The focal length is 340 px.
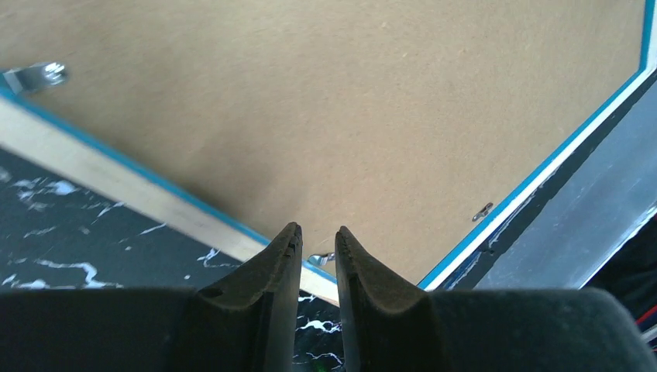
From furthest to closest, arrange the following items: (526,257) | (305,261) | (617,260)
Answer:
(617,260)
(526,257)
(305,261)

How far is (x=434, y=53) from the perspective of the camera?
0.180 m

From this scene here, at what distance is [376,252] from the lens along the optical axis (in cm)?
25.4

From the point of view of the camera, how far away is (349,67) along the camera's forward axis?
0.530ft

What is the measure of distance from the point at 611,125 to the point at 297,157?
0.379m

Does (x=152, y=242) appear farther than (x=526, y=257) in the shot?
No

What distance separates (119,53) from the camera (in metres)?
0.118

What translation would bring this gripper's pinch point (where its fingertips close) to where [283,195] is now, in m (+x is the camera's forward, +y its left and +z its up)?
(0.035, 0.019, 0.014)

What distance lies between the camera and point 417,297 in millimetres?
71

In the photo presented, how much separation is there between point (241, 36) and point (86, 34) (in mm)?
53

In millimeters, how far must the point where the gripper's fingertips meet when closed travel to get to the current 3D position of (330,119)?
58

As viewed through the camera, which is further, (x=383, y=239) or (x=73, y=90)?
(x=383, y=239)

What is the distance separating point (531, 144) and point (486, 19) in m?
0.135

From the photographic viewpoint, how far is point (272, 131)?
161mm

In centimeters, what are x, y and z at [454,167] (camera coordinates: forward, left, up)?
(24.2, -9.6, 1.6)

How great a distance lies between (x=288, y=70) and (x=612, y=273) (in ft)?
3.135

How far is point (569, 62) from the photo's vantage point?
0.239 meters

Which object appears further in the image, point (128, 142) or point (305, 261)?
point (305, 261)

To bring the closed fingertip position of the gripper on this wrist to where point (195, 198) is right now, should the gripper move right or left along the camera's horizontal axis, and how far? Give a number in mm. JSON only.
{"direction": "left", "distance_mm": 58}

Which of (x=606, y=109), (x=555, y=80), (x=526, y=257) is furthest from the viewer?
(x=526, y=257)

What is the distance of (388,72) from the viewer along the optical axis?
17.3 centimetres

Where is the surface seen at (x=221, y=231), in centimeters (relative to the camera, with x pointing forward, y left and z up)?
(16.7, 5.0, -2.1)

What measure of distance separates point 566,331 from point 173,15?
0.456ft

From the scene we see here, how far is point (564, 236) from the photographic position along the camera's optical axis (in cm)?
47.3

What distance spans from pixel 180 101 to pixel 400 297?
0.374 feet

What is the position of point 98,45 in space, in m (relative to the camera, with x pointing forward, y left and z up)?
(0.114, 0.077, 0.050)

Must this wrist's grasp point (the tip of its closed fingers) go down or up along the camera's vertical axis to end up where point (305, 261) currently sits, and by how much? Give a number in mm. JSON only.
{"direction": "down", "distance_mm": 30}
